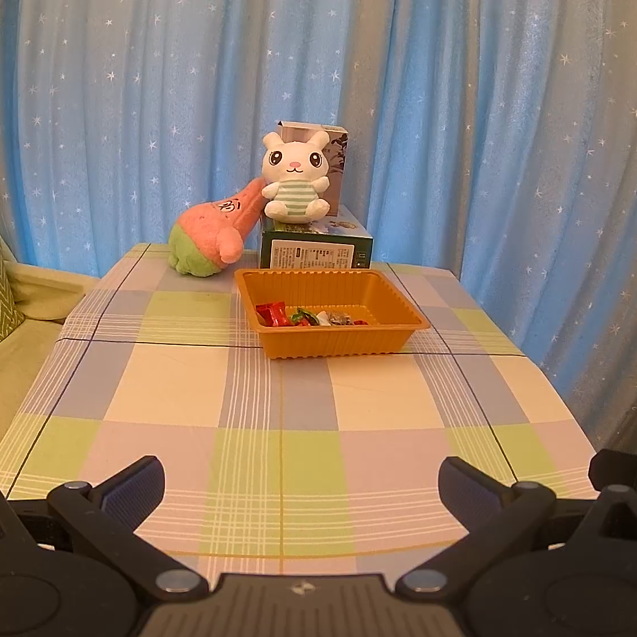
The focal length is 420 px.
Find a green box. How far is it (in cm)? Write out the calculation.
Position in the image: (316, 249)
Endpoints: (261, 237), (372, 237)
Size in the image = 372 − 261 = 111 px
Real size ≈ 20.5 cm
Distance = focal length × real size ÷ size in the image = 420 × 20.5 ÷ 111 = 77.6 cm
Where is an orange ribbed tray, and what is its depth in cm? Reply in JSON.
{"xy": [330, 342], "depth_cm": 61.8}
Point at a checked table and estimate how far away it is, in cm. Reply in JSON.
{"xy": [178, 390], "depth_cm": 55.0}
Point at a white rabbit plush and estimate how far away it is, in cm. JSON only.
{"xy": [297, 176], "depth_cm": 72.5}
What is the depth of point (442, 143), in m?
0.917
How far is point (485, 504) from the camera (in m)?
0.105
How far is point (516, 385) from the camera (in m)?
0.640
